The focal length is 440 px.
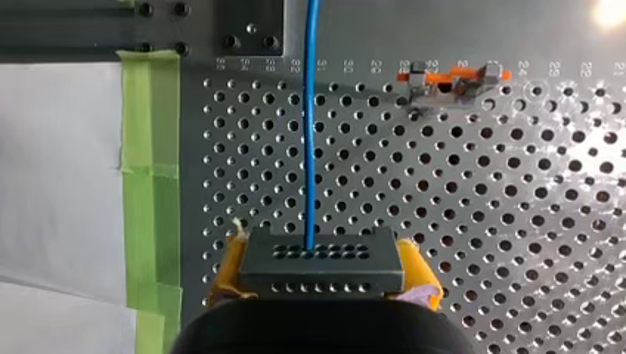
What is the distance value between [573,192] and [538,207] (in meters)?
0.03

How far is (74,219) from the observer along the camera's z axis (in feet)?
1.27

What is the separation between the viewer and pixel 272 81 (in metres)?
0.34

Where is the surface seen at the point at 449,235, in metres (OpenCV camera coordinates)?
(0.100, 0.034, 0.329)

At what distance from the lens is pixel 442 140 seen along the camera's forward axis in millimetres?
322

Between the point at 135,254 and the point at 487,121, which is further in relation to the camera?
the point at 135,254

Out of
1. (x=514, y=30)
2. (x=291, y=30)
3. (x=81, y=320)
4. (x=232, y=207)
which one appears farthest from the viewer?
(x=81, y=320)

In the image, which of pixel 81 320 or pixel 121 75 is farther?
pixel 81 320

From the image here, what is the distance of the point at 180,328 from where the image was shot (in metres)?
0.38

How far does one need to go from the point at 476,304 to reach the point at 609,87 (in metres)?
0.17

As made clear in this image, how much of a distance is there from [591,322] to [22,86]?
0.49 m

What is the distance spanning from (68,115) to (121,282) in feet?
0.49

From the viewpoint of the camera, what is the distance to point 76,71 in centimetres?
37.0

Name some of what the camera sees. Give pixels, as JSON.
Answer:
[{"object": "connector", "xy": [322, 282]}]

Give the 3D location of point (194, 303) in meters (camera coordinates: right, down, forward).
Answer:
(-0.102, 0.096, 0.377)

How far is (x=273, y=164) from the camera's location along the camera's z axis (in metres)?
0.35

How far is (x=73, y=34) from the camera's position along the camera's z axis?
0.37 m

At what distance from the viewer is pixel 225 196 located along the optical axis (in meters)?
0.36
